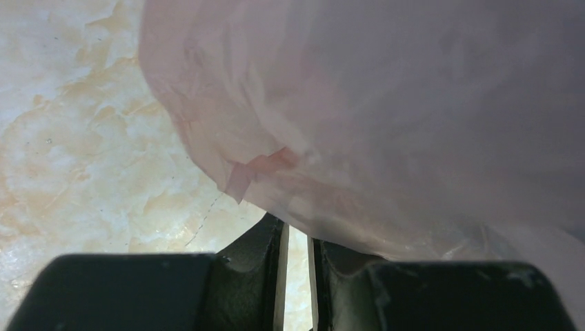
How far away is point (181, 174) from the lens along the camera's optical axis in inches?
8.92

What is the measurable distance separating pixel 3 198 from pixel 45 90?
0.071m

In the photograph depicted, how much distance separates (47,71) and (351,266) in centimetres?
22.1

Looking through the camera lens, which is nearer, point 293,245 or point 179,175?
point 179,175

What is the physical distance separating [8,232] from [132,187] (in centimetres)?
7.2

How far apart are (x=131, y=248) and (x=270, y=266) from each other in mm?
181

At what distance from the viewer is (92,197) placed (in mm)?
201

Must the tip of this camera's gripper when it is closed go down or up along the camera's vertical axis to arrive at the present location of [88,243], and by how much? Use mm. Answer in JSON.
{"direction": "down", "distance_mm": 34}

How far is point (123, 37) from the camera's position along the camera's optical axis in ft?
0.666

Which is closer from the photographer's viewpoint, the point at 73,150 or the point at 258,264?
the point at 258,264

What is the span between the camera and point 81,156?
197 millimetres

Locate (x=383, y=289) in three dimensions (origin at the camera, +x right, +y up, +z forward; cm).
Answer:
(1.0, -1.4, 3.5)

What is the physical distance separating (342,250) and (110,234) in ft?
0.622

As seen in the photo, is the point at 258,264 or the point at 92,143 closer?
the point at 258,264

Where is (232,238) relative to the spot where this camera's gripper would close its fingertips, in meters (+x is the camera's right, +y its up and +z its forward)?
(-0.054, -0.041, 0.099)

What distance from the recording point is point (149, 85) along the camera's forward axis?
0.212 m

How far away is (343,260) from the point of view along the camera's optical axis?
0.079 metres

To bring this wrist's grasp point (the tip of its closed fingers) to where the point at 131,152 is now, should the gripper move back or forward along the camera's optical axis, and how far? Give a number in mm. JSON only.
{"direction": "forward", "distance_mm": 61}

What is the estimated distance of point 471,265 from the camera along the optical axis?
3.5cm

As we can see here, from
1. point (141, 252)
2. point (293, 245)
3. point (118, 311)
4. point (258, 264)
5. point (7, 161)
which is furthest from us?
point (293, 245)

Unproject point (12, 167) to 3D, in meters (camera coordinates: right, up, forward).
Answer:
(-0.175, -0.001, 0.182)

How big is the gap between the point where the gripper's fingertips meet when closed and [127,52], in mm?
163

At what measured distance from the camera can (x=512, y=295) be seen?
3.3 centimetres

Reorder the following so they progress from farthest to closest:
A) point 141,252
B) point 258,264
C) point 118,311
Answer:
point 141,252
point 258,264
point 118,311

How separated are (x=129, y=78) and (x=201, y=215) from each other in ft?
0.368

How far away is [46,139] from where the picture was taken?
0.188m

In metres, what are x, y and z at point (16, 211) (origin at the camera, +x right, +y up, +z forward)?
(-0.175, -0.029, 0.184)
